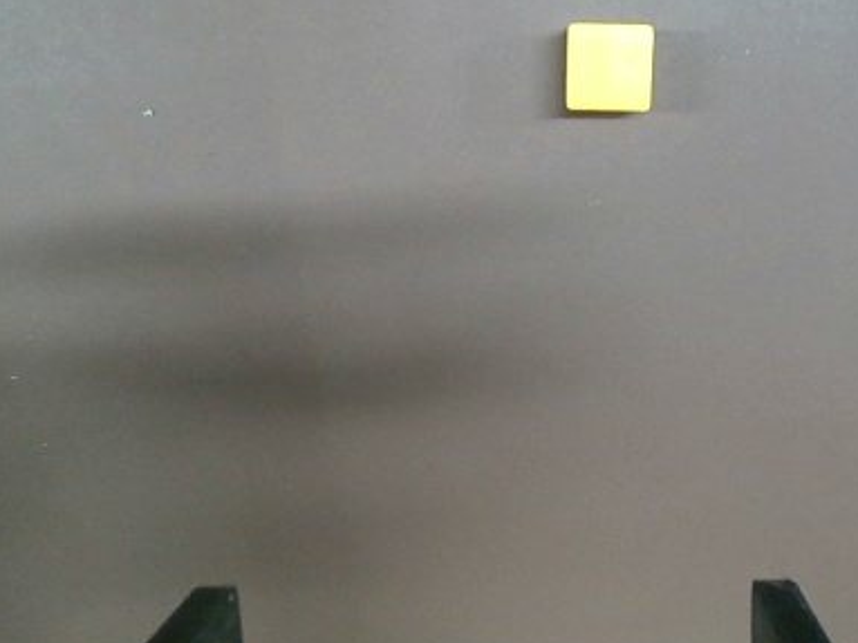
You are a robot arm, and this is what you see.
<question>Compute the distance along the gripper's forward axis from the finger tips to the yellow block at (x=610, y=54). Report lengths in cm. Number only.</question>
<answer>36.8</answer>
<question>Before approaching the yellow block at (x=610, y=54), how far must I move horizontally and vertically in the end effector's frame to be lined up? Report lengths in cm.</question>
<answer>right by 4.7, then up by 15.2</answer>
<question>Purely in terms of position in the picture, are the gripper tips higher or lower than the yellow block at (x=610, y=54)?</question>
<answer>lower</answer>
